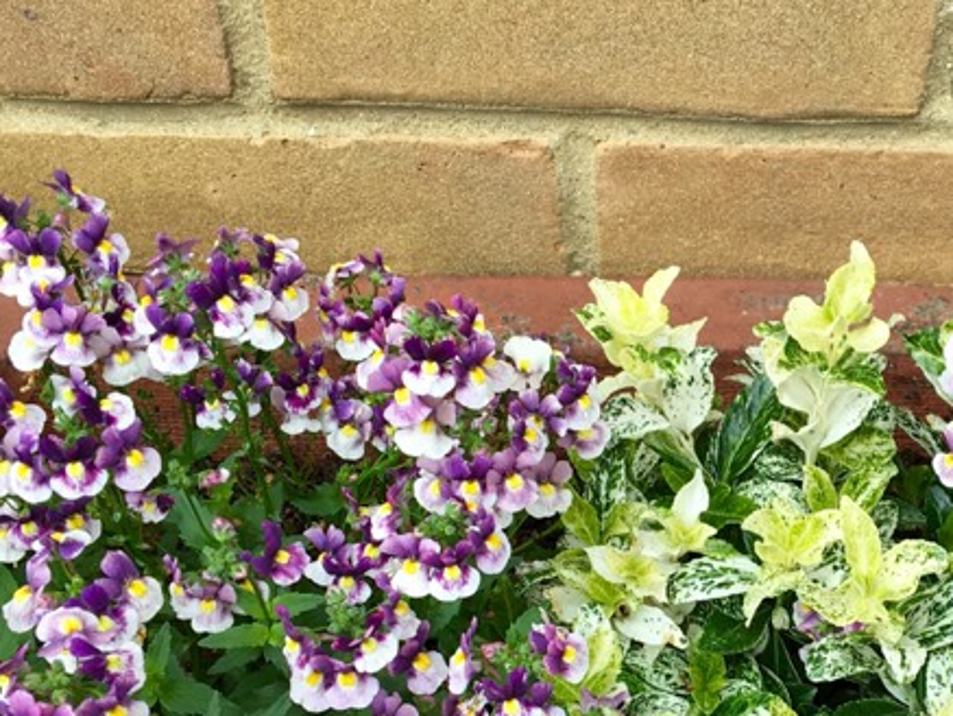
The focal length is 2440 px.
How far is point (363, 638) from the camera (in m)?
0.652
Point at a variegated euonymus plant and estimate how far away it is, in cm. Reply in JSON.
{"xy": [840, 647], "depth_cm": 73.8}
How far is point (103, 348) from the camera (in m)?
0.657
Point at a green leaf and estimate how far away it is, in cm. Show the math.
Location: (742, 431)
Edge pixels: (718, 481), (768, 378)
Apparent size = √((768 - 718)² + (481 - 378)²) = 114 px
Physical size ≈ 3.6 cm
Depth = focal length · physical size / apparent size = 2440 · 3.6 / 114 = 77.1 cm
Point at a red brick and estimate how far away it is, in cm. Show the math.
Location: (598, 22)
Edge pixels: (271, 9), (925, 36)
Apparent size = √((925 - 271)² + (36 - 9)²) = 655 px
Physical size ≈ 21.0 cm
Depth = focal length · physical size / apparent size = 2440 · 21.0 / 655 = 78.2 cm
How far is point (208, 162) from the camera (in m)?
0.809
